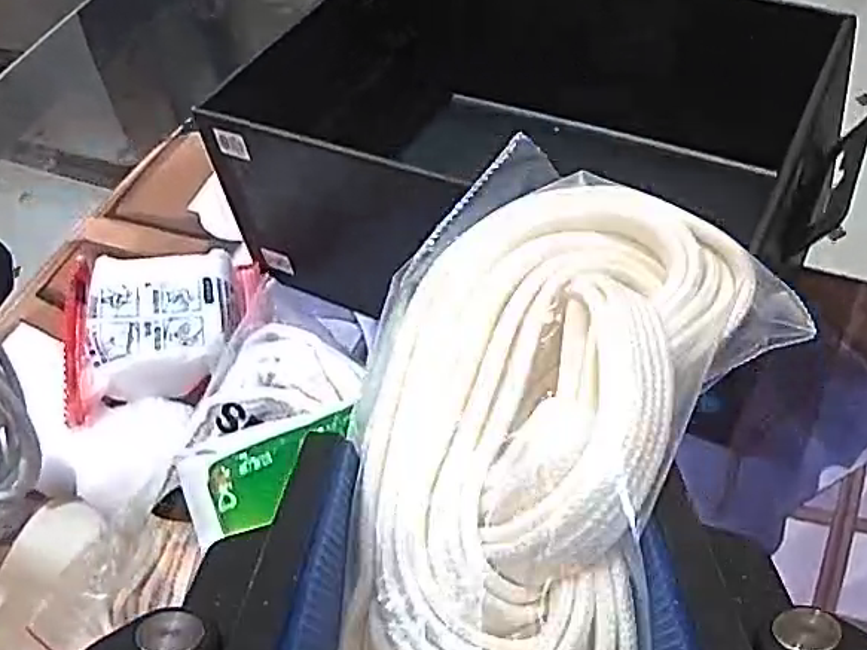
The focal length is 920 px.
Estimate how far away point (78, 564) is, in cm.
24.4
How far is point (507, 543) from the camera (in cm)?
10.0
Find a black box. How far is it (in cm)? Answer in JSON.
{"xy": [501, 29], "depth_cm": 34.0}
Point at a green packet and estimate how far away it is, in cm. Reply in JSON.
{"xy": [246, 485], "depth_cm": 20.5}
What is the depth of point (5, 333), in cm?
31.7
